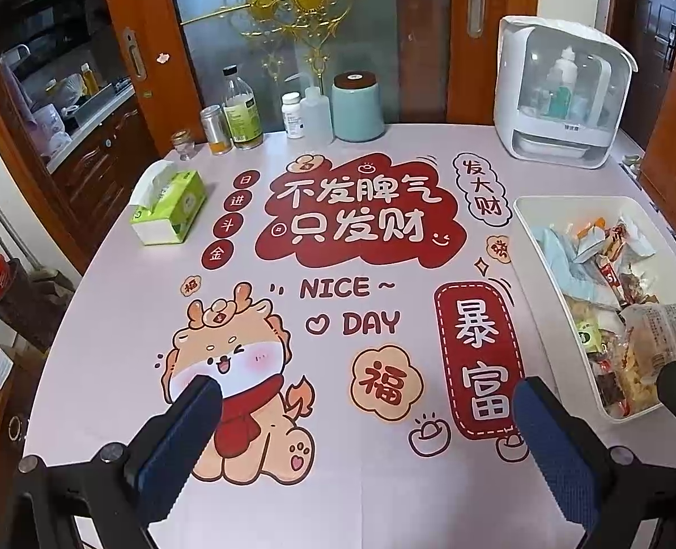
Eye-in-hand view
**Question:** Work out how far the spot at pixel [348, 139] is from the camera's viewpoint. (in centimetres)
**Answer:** Looks like 71.0 cm.

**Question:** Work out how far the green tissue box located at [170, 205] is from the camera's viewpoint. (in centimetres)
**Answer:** Looks like 53.5 cm.

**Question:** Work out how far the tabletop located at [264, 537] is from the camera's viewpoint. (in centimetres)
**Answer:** Looks like 27.2 cm.

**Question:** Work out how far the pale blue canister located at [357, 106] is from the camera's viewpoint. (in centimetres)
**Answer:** Looks like 64.4 cm.

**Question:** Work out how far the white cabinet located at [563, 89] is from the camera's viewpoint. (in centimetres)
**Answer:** Looks like 49.9 cm.

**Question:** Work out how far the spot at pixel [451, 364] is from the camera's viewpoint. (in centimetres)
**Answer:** Looks like 37.6 cm.

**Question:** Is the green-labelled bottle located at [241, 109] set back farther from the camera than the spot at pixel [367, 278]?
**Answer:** yes

